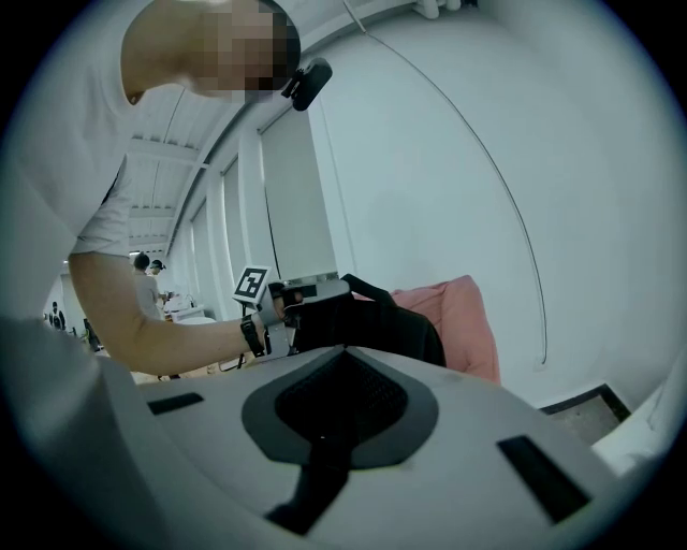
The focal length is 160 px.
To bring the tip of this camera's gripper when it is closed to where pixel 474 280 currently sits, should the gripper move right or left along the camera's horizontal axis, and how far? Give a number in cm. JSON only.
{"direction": "right", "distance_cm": 50.8}

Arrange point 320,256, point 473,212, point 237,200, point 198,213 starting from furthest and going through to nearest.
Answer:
point 198,213 → point 237,200 → point 320,256 → point 473,212

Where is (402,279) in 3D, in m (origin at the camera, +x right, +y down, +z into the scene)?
(0.239, 0.047, 0.675)

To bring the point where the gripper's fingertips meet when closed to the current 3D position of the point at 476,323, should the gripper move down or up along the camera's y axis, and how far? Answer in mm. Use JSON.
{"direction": "down", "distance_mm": 120}

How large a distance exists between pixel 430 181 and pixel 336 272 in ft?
2.415

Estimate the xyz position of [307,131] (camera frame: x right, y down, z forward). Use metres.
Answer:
(-0.303, -1.074, 1.030)

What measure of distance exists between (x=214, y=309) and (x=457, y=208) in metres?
3.168

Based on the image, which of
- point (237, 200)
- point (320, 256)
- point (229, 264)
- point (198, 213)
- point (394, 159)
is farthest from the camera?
point (198, 213)

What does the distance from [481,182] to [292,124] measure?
4.861ft

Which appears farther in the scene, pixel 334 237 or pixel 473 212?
pixel 334 237

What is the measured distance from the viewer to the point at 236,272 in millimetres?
1669

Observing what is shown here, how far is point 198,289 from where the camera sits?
8.448 feet

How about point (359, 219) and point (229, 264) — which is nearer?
point (359, 219)

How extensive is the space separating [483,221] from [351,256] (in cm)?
57.7

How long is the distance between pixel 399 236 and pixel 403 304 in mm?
283

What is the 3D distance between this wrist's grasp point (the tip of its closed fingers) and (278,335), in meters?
0.159

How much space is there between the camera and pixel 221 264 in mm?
1674

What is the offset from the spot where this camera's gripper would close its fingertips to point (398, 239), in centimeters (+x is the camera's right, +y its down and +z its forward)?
(22.9, -18.0, 55.8)

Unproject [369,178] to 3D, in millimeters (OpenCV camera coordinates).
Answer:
(108, -415, 689)

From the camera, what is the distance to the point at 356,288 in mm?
248

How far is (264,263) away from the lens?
1.250 m

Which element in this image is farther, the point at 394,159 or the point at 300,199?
the point at 300,199

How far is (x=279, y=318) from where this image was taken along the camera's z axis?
0.231 m

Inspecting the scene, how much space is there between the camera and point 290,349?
22.1cm

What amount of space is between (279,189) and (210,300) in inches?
88.89

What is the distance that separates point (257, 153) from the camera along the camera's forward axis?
1.268 metres

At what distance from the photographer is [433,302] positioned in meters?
0.525
